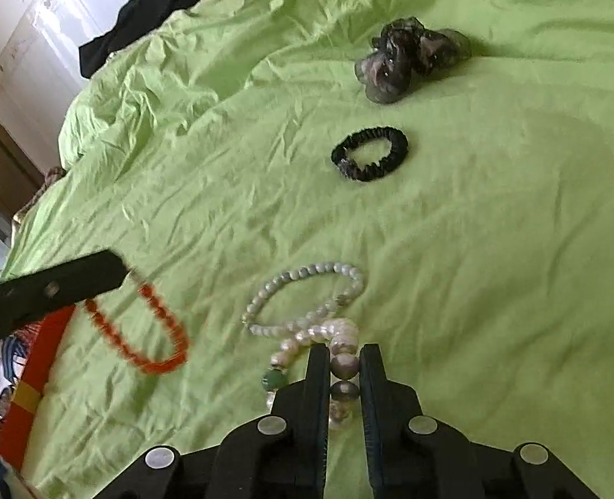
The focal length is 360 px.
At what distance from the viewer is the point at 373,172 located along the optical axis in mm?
236

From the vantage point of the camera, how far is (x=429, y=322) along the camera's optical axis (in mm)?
150

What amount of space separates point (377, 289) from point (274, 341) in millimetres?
60

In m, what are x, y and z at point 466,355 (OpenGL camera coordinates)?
(0.063, -0.042, -0.131)

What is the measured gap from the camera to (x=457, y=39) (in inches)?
10.30

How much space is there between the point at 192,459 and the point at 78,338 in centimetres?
29.3

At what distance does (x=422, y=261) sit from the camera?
173 millimetres

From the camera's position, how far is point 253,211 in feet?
0.894

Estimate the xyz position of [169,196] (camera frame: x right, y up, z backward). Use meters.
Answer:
(-0.150, 0.057, -0.372)

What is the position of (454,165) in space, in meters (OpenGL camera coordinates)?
(0.090, 0.052, -0.205)

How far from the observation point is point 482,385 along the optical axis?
119mm

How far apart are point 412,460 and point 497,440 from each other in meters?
0.060

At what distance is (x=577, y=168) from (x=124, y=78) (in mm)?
709

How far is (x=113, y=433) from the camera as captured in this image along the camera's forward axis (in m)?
0.194

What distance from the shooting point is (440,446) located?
0.219 feet

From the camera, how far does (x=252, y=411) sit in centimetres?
16.2

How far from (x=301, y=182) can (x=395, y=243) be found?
0.344ft

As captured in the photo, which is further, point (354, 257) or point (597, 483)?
point (354, 257)

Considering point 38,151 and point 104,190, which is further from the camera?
point 38,151

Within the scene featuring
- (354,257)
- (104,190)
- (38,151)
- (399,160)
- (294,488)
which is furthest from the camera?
(38,151)

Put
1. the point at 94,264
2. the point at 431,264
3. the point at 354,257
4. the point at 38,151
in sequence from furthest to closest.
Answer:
the point at 38,151
the point at 354,257
the point at 431,264
the point at 94,264

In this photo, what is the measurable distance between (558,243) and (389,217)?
0.321 ft

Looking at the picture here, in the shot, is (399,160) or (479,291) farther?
(399,160)
